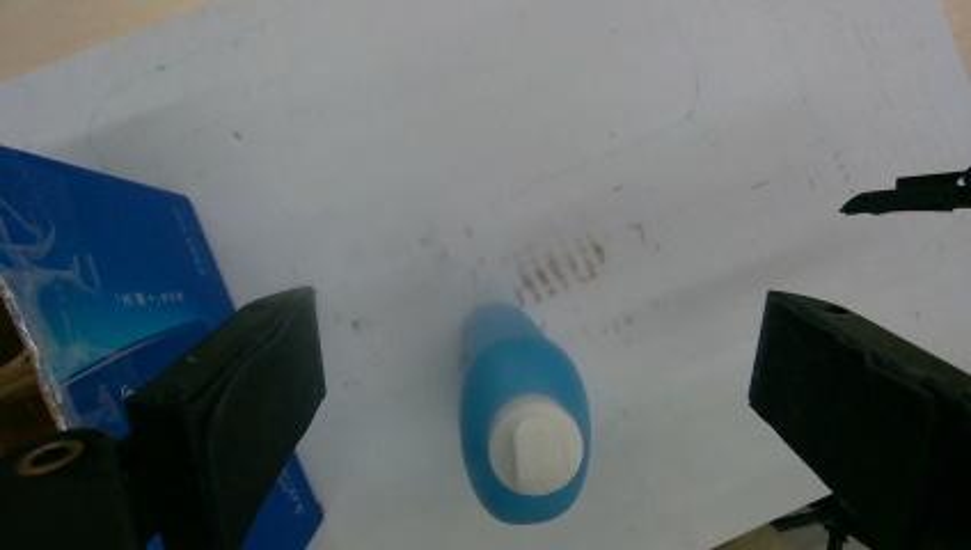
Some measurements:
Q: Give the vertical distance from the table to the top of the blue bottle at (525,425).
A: 0.191 m.
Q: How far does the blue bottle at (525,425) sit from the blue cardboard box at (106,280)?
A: 0.207 m.
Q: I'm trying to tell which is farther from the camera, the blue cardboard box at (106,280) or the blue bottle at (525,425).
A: The blue cardboard box.
